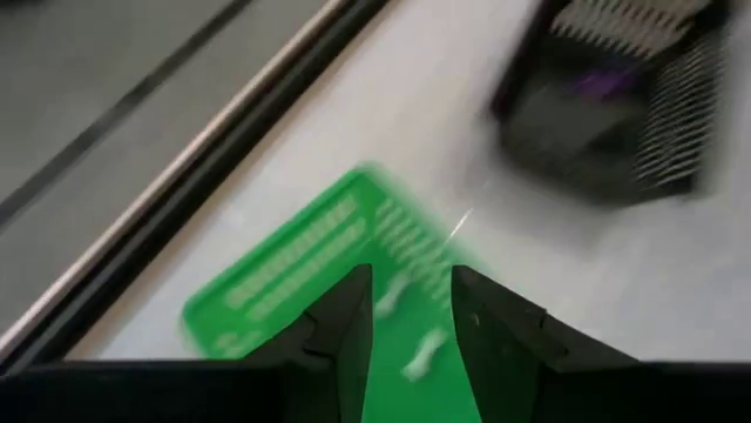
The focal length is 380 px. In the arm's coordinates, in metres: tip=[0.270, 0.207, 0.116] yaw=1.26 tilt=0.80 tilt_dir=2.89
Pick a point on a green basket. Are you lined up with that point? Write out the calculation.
Green basket: pixel (360, 225)
Going straight down, the gripper lands at: (410, 337)
Offset right in the image ≈ -0.026 m
Offset up in the image ≈ 0.057 m
Image right, in the arm's axes = (cos(yaw), sin(yaw)) = (cos(1.26), sin(1.26)) = (0.306, 0.952)
Image up, in the arm's axes = (-sin(yaw), cos(yaw)) = (-0.952, 0.306)
Move = offset right × image right + offset up × image up = -0.026 × (0.306, 0.952) + 0.057 × (-0.952, 0.306) = (-0.062, -0.007) m
Target = tip + move = (0.270, 0.207) + (-0.062, -0.007) = (0.208, 0.200) m
Distance to move = √((-0.062)² + (-0.007)²) = 0.062 m
Lined up (within 0.02 m)? 0.062 ≥ 0.02, so no
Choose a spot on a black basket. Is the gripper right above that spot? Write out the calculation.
Black basket: pixel (606, 99)
Going straight down, the gripper lands at: (410, 337)
Offset right in the image ≈ 0.142 m
Offset up in the image ≈ 0.157 m
Image right, in the arm's axes = (cos(yaw), sin(yaw)) = (cos(1.26), sin(1.26)) = (0.306, 0.952)
Image up, in the arm's axes = (-sin(yaw), cos(yaw)) = (-0.952, 0.306)
Move = offset right × image right + offset up × image up = 0.142 × (0.306, 0.952) + 0.157 × (-0.952, 0.306) = (-0.106, 0.183) m
Target = tip + move = (0.270, 0.207) + (-0.106, 0.183) = (0.164, 0.390) m
Distance to move = √((-0.106)² + 0.183²) = 0.211 m
Lined up (within 0.02 m)? 0.211 ≥ 0.02, so no
